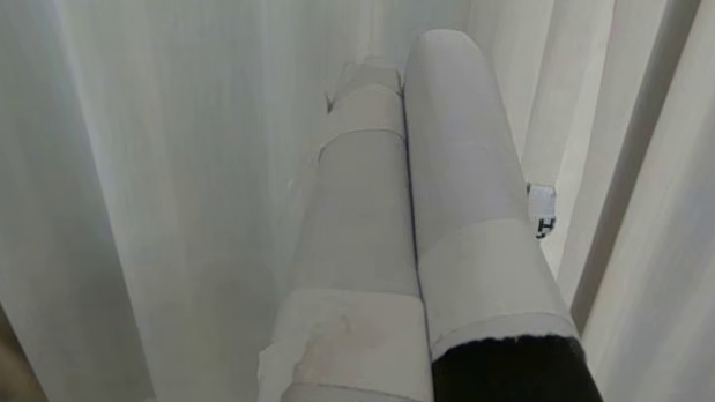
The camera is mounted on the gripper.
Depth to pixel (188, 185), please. 74.3 cm.
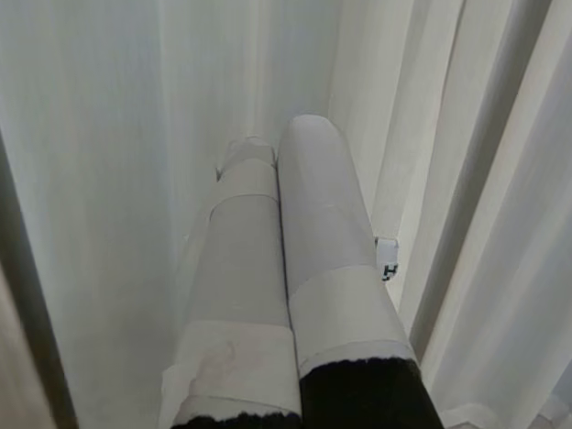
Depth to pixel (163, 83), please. 59.7 cm.
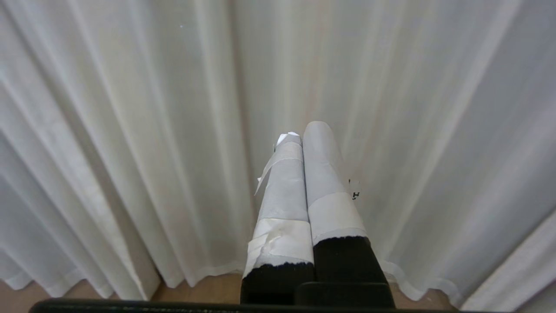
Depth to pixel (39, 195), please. 77.7 cm.
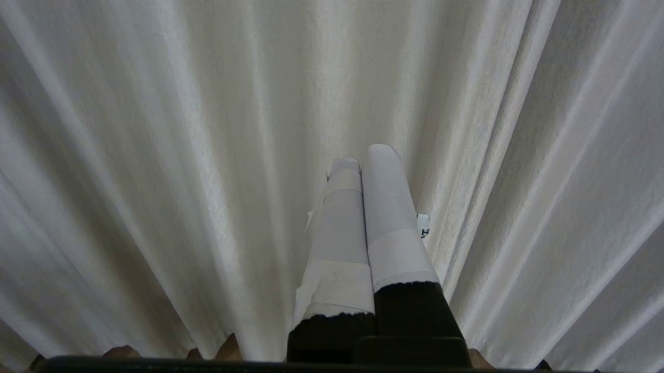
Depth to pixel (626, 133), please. 58.2 cm.
